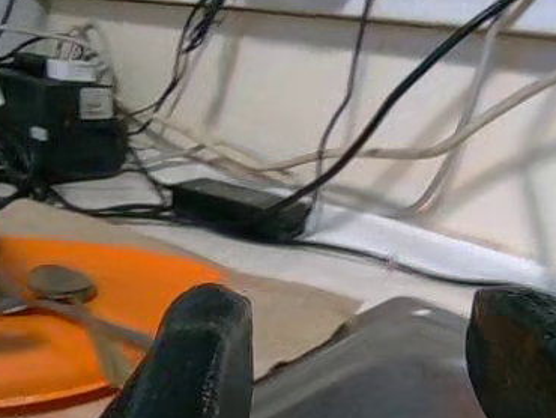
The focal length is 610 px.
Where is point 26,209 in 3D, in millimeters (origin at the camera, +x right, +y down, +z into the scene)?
(-219, 2, 542)

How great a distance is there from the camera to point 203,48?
660mm

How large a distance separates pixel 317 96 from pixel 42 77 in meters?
0.325

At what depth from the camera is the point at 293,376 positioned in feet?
1.095

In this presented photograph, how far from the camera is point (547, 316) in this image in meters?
0.078

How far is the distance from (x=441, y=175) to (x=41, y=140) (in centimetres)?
42.7

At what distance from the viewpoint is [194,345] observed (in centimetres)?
7.4

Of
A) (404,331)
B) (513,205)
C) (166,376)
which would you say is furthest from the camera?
(513,205)

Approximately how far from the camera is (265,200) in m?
0.575

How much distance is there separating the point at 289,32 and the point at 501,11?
0.217 m

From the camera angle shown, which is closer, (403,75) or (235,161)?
(403,75)

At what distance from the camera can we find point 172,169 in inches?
27.45

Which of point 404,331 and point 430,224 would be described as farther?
point 430,224

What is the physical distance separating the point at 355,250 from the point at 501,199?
132 millimetres

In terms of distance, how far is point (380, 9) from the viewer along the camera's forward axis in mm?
491

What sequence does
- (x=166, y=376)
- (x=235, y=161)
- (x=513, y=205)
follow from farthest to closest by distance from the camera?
1. (x=235, y=161)
2. (x=513, y=205)
3. (x=166, y=376)

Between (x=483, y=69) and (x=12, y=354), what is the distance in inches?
14.42

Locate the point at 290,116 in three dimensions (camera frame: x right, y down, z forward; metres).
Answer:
(0.012, -0.087, 0.587)

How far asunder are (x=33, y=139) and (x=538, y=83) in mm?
518

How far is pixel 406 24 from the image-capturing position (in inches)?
19.47

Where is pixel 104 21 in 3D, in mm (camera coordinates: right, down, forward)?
(-211, -226, 772)

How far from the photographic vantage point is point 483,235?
0.482 m
